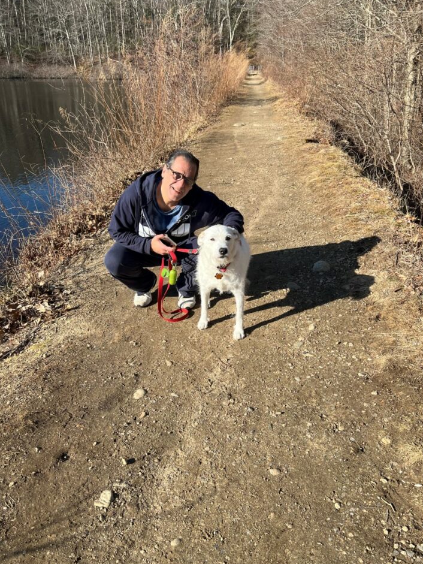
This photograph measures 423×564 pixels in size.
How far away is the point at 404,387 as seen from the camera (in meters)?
2.61

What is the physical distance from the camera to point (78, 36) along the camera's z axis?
45.3 metres

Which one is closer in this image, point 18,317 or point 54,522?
point 54,522

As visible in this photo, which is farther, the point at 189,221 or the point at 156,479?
the point at 189,221

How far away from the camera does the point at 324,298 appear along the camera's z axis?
374 centimetres

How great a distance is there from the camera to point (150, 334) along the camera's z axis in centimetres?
348

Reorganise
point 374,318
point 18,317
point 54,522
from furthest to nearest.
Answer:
point 18,317 → point 374,318 → point 54,522

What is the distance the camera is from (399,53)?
541cm

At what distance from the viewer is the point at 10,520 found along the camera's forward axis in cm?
202

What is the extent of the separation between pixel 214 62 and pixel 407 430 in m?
15.7

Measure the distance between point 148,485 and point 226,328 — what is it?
1.58m

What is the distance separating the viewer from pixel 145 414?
2.65 meters

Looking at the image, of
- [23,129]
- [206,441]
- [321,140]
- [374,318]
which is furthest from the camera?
[23,129]

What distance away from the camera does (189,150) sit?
1022cm

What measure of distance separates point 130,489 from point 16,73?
162ft

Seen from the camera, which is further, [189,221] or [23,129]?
[23,129]

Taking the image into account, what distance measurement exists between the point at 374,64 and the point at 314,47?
607cm

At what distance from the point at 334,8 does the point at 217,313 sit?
8.74 m

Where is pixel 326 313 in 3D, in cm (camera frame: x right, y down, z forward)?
(107, 30, 353)

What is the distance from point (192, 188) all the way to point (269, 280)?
1.43 m

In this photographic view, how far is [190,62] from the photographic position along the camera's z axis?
10.9 meters

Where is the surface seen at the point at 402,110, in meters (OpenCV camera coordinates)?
(2.91, -2.62, 5.67)

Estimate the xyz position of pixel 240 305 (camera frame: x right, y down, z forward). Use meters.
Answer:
(0.25, 0.20, 3.23)
